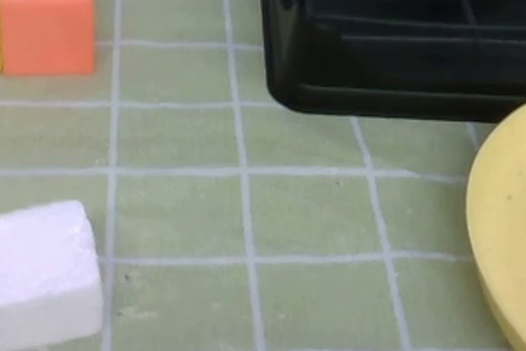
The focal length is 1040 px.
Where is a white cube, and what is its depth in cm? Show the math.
Position in the image: (40, 277)
Edge pixels: (29, 208), (52, 343)
Apparent span = √((52 − 29)² + (343 − 208)²) = 137 px
Real span ≈ 4.6 cm
Depth = focal length × real span / apparent span = 1040 × 4.6 / 137 = 34.9 cm
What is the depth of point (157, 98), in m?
0.459
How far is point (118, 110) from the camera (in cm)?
45.0
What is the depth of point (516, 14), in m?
0.502
